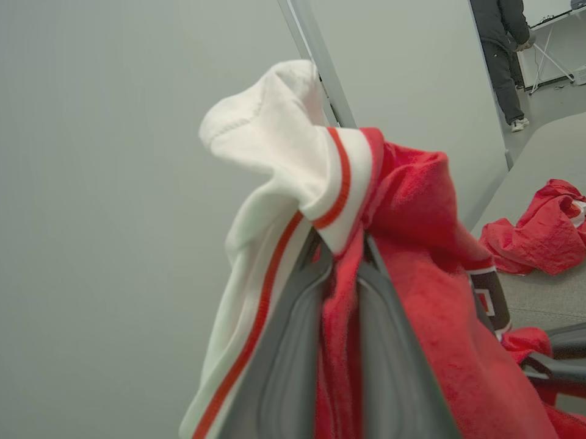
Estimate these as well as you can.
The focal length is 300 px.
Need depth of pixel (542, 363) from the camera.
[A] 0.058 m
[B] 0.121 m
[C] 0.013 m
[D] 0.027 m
[B]
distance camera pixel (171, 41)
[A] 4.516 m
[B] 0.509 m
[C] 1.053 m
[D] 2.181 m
[B]
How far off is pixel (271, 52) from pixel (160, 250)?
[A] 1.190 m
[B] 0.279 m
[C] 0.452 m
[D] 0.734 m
[C]
